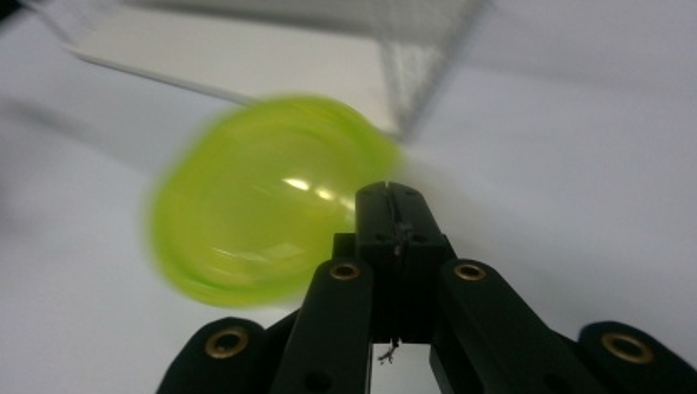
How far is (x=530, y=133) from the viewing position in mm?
207

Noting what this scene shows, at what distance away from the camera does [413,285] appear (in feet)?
0.247

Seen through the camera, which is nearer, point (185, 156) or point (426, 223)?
point (426, 223)

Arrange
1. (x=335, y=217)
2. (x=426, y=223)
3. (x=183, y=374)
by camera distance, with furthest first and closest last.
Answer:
1. (x=335, y=217)
2. (x=426, y=223)
3. (x=183, y=374)

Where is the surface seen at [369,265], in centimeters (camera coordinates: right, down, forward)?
(0.4, 1.3, 7.1)

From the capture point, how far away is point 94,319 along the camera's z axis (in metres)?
0.211

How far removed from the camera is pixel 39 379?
19.9 centimetres

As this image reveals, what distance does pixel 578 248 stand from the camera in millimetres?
168

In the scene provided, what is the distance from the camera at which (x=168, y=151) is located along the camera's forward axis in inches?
10.91

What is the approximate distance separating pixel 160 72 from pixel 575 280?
0.342 metres

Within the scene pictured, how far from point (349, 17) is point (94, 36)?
29.5 cm

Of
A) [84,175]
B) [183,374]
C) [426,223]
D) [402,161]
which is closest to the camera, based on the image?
[183,374]

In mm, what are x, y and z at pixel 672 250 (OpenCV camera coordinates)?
(142, 23, 158)

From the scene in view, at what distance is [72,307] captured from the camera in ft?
0.720

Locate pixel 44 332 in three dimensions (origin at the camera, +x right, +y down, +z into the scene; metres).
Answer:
(-0.180, 0.081, 0.215)

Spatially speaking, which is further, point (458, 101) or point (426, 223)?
point (458, 101)

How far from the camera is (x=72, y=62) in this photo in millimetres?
399

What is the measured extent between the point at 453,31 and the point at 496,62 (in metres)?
0.038

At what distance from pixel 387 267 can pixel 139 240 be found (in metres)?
0.216

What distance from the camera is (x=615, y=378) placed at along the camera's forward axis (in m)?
0.050

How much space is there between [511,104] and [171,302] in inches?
9.09

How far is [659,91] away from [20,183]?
45.8 cm

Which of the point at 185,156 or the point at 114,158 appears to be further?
the point at 114,158
